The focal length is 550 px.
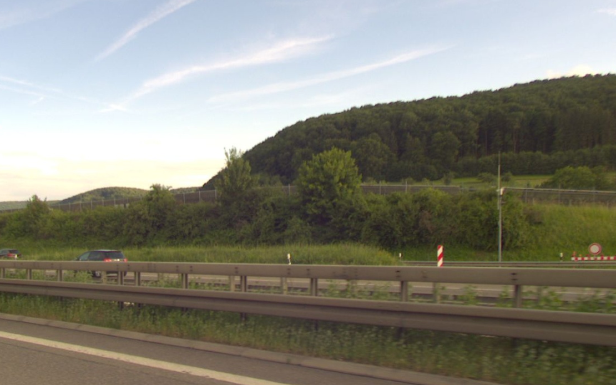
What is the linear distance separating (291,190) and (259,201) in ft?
20.4

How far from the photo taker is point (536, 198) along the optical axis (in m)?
54.7

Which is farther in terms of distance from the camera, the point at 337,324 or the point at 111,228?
the point at 111,228

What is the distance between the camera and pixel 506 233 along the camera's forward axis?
1776 inches

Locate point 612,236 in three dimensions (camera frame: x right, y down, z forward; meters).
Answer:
(22.72, 3.43, 45.76)

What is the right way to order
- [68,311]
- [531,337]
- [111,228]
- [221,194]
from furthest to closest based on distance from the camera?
[111,228] → [221,194] → [68,311] → [531,337]

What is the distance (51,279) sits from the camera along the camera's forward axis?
1255 centimetres

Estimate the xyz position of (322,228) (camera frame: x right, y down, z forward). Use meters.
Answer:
(1.21, 3.36, 52.96)

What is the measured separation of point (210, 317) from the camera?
906 centimetres

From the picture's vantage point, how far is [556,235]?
46244mm

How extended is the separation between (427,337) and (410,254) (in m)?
40.7

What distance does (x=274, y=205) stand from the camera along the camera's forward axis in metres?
54.9

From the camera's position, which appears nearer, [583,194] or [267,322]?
[267,322]

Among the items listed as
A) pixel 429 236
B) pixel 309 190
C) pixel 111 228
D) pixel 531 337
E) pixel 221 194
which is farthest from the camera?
pixel 111 228

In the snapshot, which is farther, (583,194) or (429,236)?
(583,194)

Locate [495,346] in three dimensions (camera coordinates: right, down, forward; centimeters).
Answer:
(212, 172, 659)

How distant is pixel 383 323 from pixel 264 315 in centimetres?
222

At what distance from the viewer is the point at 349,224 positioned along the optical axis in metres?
49.2

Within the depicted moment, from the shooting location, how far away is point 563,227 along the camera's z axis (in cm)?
4715

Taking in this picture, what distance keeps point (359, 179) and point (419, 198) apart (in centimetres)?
639

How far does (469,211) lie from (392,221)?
232 inches

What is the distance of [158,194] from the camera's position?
6505 cm

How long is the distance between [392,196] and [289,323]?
148ft
